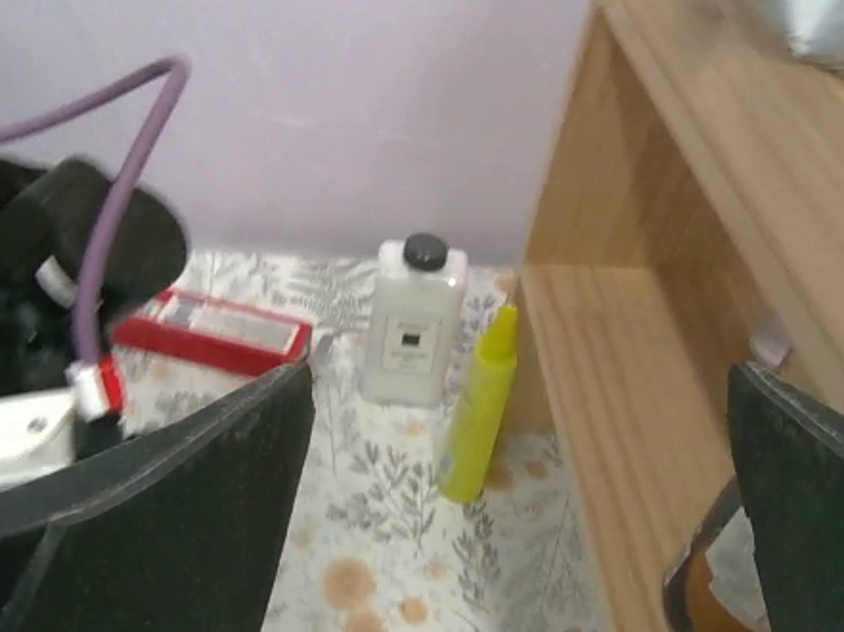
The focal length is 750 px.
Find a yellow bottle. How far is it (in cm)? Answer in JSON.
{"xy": [481, 401], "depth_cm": 56.6}
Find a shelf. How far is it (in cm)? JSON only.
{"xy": [609, 477], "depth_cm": 43.9}
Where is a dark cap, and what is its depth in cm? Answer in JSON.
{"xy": [425, 253], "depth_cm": 60.6}
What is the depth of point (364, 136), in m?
0.798
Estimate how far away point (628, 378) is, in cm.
50.2
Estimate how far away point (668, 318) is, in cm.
55.7
